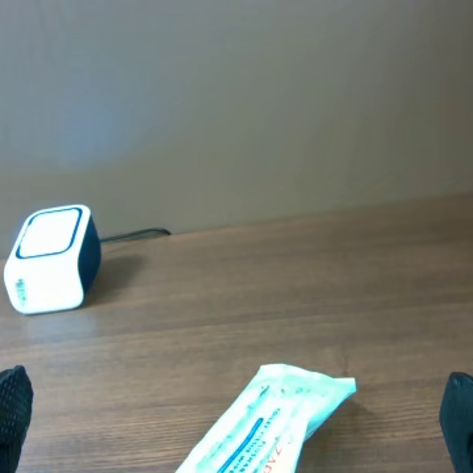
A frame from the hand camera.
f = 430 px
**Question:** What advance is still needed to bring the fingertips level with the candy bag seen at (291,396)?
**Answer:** 14.7 cm

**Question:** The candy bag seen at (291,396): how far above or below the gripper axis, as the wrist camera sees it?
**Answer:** down by 14.9 cm

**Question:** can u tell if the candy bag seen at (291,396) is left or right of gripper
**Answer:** right

